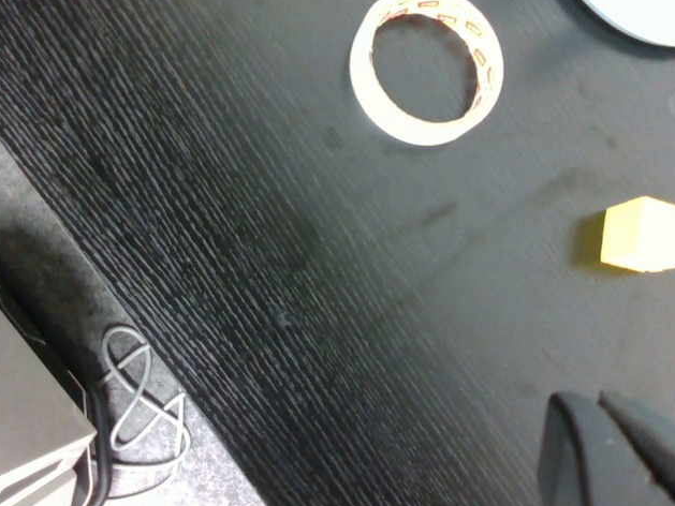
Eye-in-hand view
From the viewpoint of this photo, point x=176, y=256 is 375 millimetres away.
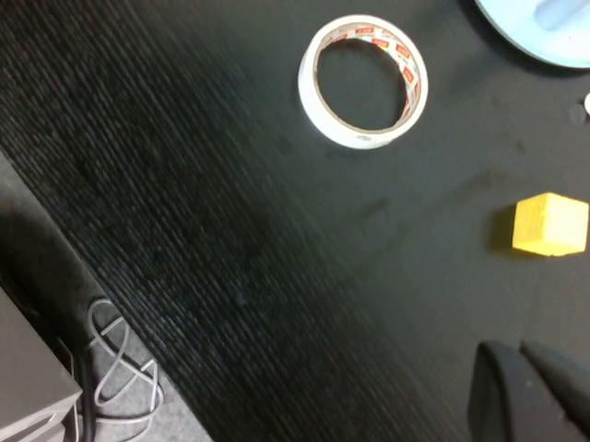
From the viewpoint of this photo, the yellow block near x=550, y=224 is 425 millimetres away.
